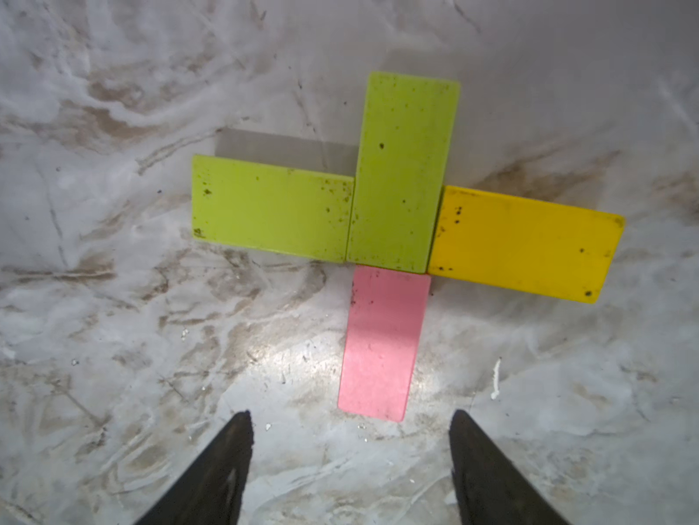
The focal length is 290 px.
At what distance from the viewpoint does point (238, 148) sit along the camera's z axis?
11.8cm

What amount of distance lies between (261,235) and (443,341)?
0.09 metres

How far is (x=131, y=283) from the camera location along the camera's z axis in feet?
0.45

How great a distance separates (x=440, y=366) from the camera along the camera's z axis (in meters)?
0.13

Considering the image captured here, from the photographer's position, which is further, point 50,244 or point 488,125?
point 50,244

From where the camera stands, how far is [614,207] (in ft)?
0.36

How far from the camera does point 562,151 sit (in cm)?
10.6

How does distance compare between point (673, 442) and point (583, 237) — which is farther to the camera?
point (673, 442)

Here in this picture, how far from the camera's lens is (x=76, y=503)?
175mm

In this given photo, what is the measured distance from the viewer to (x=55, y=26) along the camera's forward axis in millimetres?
115

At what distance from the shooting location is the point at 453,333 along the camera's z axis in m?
0.13

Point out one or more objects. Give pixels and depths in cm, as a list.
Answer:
- upright lime green brick (404,173): 10.0 cm
- pink brick (382,342): 11.5 cm
- yellow brick (524,243): 10.1 cm

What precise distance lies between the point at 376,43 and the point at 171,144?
8.8 cm

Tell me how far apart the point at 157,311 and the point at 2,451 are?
139 mm

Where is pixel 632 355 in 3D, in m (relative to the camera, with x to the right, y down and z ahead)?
(0.118, 0.036, 0.121)

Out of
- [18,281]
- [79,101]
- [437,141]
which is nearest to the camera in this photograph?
[437,141]

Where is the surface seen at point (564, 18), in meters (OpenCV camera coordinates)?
(0.071, -0.075, 0.096)

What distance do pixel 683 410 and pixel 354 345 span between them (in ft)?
0.47
